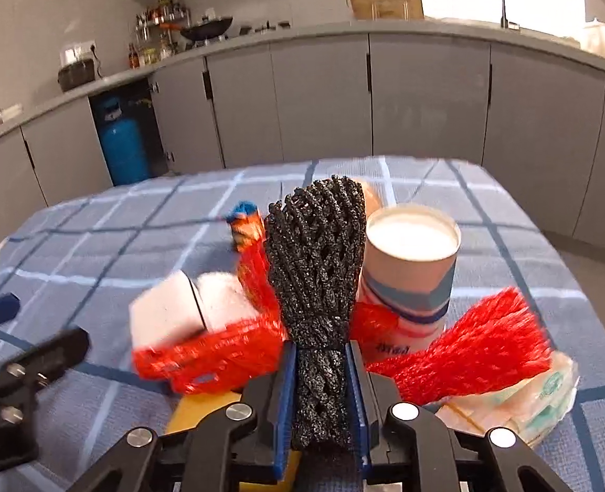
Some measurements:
<question>What is the depth value of the paper cup at x=408, y=268?</question>
<answer>14.8 cm</answer>
<question>What is the depth value of pixel x=485, y=46?</question>
<answer>77.6 cm</answer>
<question>What is the depth value of pixel x=428, y=387?</question>
<answer>13.1 cm</answer>
<question>What is the depth value of pixel x=148, y=312?</question>
<answer>20.7 cm</answer>
<question>What is the depth value of pixel x=210, y=187?</question>
<answer>44.9 cm</answer>
<question>What is the depth value of pixel x=172, y=160?</question>
<answer>184.2 cm</answer>
